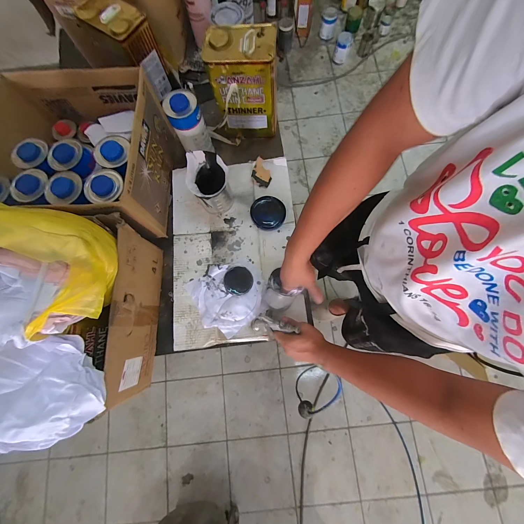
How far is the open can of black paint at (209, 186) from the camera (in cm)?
68.0
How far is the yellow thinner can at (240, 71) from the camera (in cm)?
66.9
